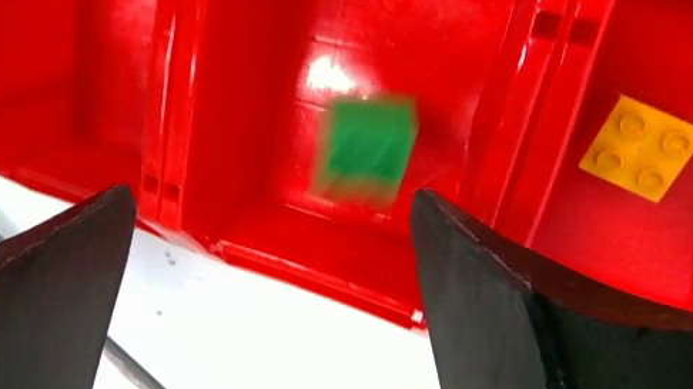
[INFO] the yellow brick at pixel (642, 148) aperture needed: 0.032 m.
[INFO] the green brick at pixel (367, 148) camera distance: 0.222 m.
